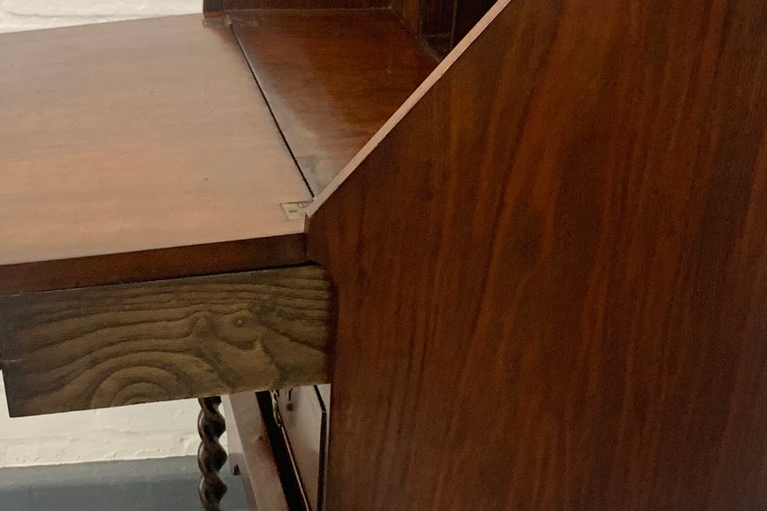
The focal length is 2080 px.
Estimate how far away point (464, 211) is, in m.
1.464
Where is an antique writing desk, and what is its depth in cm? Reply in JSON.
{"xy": [475, 240], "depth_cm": 147.8}
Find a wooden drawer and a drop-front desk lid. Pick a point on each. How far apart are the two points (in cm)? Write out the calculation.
Wooden drawer: at (164, 340), depth ≈ 145.3 cm
Drop-front desk lid: at (63, 166), depth ≈ 152.2 cm
Difference in the image plane ≈ 15.2 cm
Depth difference = 152.2 - 145.3 = 6.9 cm
Straight-line distance = sqrt(difference in the image plane^2 + depth difference^2) = sqrt(15.2^2 + 6.9^2) = 16.7 cm
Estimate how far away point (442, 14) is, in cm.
187.3
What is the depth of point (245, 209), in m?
1.460
